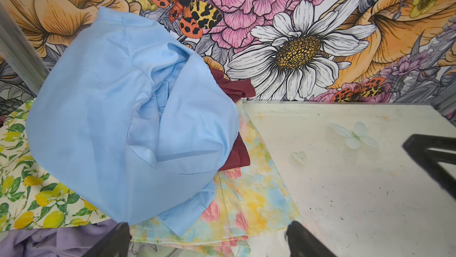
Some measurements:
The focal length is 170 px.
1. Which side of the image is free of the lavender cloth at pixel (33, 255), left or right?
right
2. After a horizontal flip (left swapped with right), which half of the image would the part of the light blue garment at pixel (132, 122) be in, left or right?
right
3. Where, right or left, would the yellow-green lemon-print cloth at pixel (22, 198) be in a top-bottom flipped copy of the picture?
left
